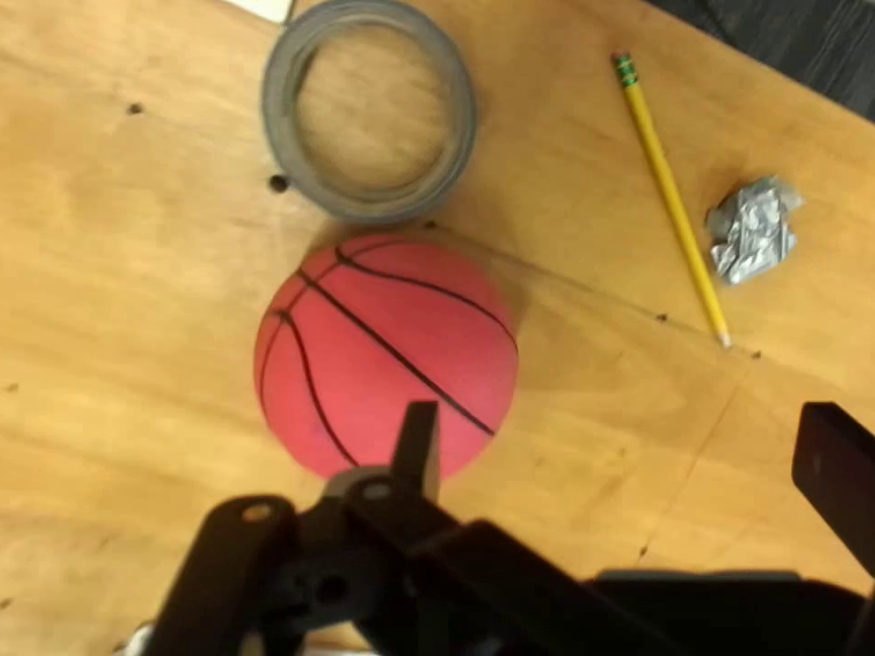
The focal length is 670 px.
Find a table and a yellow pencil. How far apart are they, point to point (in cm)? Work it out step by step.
Table: at (118, 364), depth: about 35.4 cm
Yellow pencil: at (674, 196), depth: about 35.8 cm
Offset across the image: about 30.8 cm
Depth offset = 35.8 - 35.4 = 0.4 cm
Straight-line distance = sqrt(offset across the image^2 + depth offset^2) = sqrt(30.8^2 + 0.4^2) = 30.8 cm
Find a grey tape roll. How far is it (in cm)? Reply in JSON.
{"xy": [280, 118], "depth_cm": 28.0}
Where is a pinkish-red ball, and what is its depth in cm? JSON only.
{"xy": [391, 355], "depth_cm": 28.0}
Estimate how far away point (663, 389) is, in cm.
40.8
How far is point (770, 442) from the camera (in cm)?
43.3
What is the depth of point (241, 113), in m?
0.32
